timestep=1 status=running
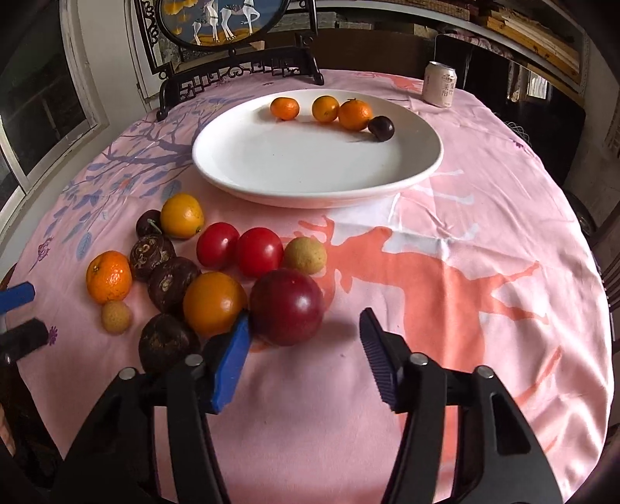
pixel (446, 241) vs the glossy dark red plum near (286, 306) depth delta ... 5.2cm.
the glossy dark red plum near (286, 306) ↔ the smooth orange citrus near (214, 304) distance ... 3.7cm.
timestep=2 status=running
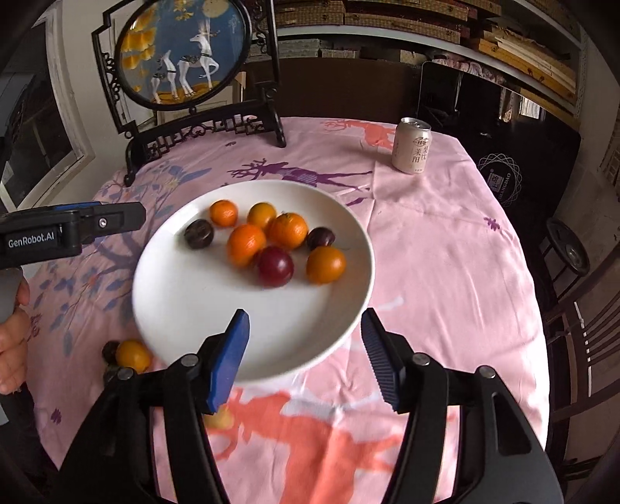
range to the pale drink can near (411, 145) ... 33.2cm.
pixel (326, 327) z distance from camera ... 19.4cm.
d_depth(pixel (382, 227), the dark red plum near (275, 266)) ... 7.1cm.
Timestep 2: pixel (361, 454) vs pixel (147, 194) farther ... Pixel (147, 194).
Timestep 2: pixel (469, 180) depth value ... 35.1cm.
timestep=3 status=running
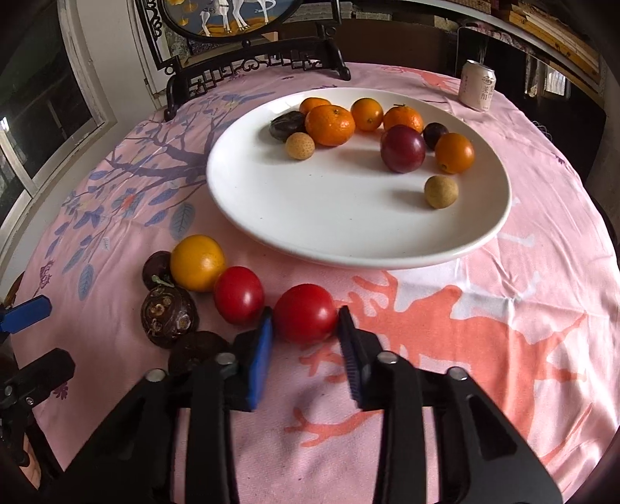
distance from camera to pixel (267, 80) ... 40.3cm.
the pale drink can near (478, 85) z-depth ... 24.5cm.
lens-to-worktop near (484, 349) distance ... 10.1cm.
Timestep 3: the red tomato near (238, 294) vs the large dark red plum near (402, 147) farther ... The large dark red plum.
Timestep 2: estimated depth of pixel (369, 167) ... 38.2cm.
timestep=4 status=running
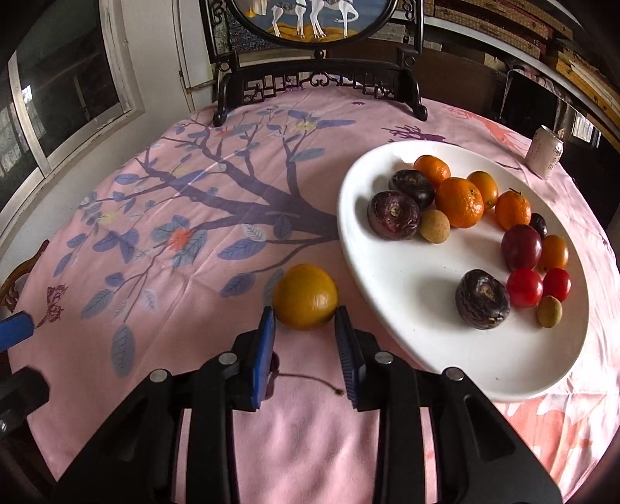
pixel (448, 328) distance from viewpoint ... 12.5cm.
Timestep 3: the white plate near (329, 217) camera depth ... 16.1cm.
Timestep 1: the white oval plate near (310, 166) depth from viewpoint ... 21.2cm.
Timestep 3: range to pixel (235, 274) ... 12.2cm.
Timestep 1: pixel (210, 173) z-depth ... 17.4cm.
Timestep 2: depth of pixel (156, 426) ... 14.3cm.
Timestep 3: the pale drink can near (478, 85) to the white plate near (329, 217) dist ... 38.3cm.
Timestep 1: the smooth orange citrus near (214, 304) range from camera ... 10.9cm.
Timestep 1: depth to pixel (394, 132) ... 22.7cm.
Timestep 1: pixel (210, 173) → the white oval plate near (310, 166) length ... 9.1cm.
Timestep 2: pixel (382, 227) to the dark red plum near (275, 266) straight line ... 14.7cm.
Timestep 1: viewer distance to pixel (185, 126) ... 33.8cm.
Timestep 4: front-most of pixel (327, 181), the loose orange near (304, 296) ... The loose orange near (304, 296).
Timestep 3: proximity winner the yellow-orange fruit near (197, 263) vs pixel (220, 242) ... The yellow-orange fruit near (197, 263).
